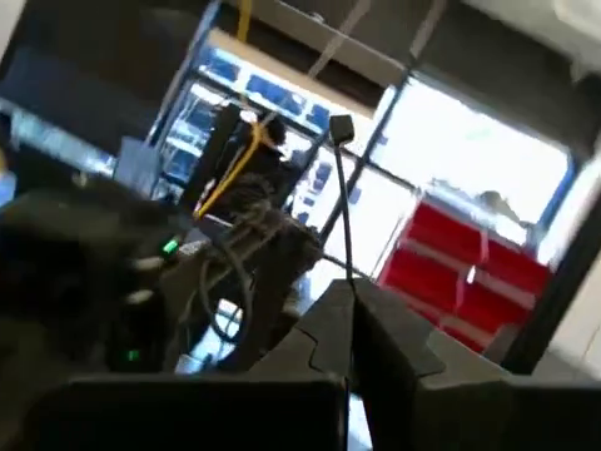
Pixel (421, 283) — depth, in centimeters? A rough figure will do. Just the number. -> 314
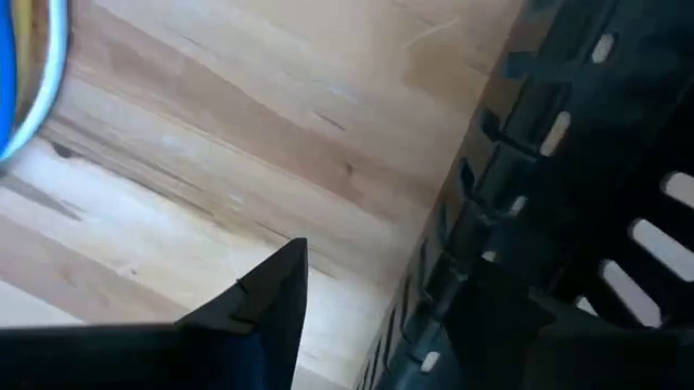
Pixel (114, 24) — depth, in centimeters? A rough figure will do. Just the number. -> 12
